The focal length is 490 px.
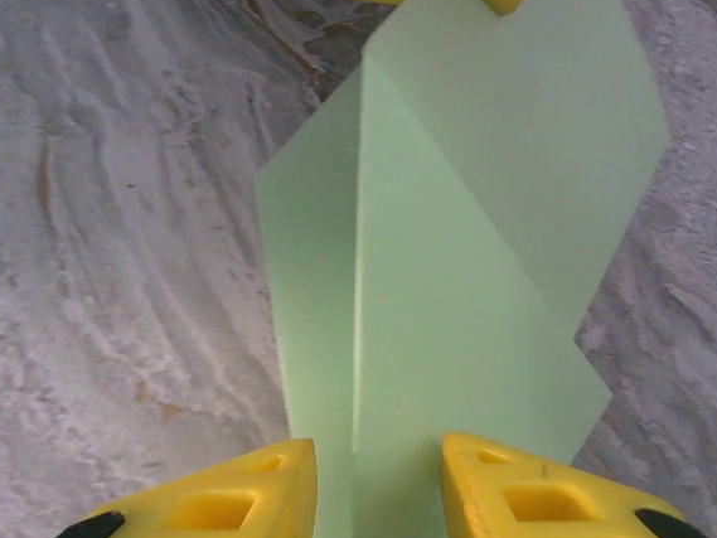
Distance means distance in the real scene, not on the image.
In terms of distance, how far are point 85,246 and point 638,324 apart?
0.152m

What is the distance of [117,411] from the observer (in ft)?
0.365

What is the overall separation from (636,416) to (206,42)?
0.163 metres

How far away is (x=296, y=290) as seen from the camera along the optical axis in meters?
0.125

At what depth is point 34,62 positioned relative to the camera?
0.134m

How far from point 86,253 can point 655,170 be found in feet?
0.570

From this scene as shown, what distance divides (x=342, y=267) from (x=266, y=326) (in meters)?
0.024

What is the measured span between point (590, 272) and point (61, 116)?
0.498ft

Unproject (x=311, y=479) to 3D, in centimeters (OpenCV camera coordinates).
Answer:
(-0.8, 3.7, 8.7)

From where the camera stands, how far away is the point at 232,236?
129mm

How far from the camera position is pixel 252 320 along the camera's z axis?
0.403ft

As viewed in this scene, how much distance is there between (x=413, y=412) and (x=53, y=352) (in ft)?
0.270

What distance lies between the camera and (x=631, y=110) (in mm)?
156

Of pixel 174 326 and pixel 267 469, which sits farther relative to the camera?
pixel 174 326

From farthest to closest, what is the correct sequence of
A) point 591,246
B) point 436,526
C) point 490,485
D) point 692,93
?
point 692,93 → point 591,246 → point 436,526 → point 490,485

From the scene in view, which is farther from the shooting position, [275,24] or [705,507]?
[275,24]

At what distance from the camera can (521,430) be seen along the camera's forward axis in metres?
0.110

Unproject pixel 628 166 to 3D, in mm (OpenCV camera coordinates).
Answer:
(86, -32, 153)

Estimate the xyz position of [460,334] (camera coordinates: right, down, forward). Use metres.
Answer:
(0.021, 0.014, 0.103)

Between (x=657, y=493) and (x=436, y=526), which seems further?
(x=657, y=493)

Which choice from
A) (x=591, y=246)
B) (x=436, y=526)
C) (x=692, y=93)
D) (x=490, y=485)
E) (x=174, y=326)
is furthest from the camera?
(x=692, y=93)

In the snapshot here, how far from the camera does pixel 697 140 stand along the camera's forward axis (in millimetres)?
169

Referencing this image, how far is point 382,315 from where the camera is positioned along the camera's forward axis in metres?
0.096
